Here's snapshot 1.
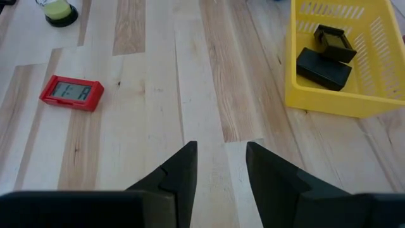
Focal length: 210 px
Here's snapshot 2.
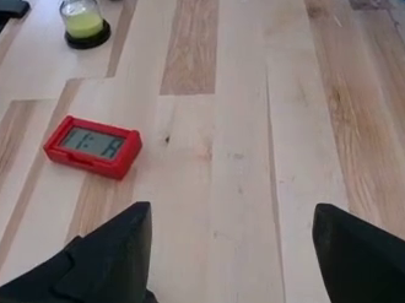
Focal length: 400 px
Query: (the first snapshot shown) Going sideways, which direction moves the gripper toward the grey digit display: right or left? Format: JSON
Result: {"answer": "left"}
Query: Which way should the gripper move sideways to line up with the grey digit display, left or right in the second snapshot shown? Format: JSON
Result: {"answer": "left"}
